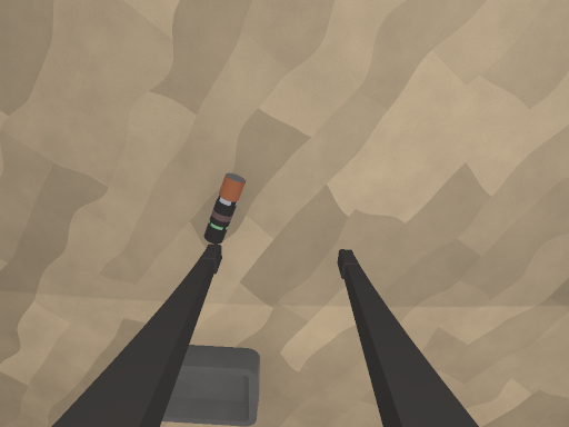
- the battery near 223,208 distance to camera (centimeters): 20.1
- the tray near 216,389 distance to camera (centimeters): 28.7
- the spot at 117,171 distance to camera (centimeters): 20.8
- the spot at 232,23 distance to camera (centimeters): 17.2
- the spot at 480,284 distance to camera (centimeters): 23.6
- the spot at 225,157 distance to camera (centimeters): 20.2
